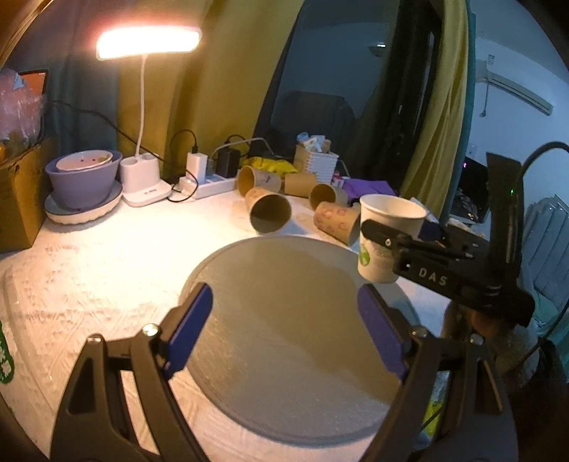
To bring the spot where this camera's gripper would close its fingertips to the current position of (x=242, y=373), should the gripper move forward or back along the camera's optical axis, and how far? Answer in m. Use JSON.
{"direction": "forward", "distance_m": 0.028}

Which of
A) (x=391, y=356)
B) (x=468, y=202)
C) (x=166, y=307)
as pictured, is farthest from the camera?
(x=468, y=202)

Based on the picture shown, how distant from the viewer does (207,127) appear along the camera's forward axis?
17.27 inches

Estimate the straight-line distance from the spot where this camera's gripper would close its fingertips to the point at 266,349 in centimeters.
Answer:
9.8

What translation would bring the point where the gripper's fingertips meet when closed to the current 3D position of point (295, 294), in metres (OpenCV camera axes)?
(0.015, 0.045, 0.131)

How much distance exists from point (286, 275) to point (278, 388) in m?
0.155

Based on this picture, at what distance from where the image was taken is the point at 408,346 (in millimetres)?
65

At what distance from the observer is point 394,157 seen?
1056mm

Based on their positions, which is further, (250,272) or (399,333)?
(250,272)

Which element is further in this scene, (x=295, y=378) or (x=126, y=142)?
(x=126, y=142)

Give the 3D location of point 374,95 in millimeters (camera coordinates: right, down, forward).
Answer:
(499, -736, 958)

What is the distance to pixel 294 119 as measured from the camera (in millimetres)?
665

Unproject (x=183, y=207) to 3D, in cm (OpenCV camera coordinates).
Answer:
(-19.2, -4.4, 38.7)

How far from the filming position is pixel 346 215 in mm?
373

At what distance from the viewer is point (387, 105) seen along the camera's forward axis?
1.004m

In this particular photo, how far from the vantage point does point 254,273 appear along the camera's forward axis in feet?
0.913

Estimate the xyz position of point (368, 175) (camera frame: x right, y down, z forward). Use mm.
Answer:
(507, -327, 1207)

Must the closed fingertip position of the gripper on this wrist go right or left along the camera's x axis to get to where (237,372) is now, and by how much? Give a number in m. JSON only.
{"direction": "left", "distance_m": 0.040}

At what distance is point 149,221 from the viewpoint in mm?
319

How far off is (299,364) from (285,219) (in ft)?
0.828

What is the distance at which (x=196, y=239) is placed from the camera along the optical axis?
31.4cm

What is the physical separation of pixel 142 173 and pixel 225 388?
40.4 cm

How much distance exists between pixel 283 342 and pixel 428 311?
0.246m

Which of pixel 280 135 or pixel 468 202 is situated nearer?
pixel 280 135

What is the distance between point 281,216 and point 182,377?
30.1 cm

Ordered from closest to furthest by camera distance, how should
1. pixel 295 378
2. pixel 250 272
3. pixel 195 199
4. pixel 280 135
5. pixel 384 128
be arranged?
pixel 295 378
pixel 250 272
pixel 195 199
pixel 280 135
pixel 384 128

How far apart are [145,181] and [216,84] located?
0.845ft
